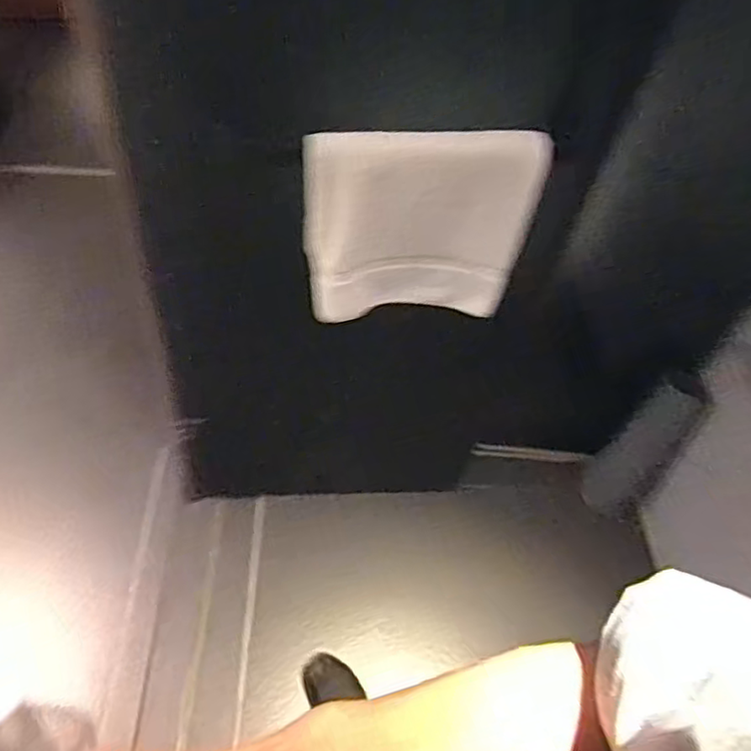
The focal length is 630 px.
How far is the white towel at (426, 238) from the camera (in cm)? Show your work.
Endpoints: (301, 167), (551, 167)
Physical size ≈ 31.5 cm
Size in the image = 551 - 301 = 250 px
Distance from the camera = focal length · physical size / size in the image = 630 · 31.5 / 250 = 79.4 cm
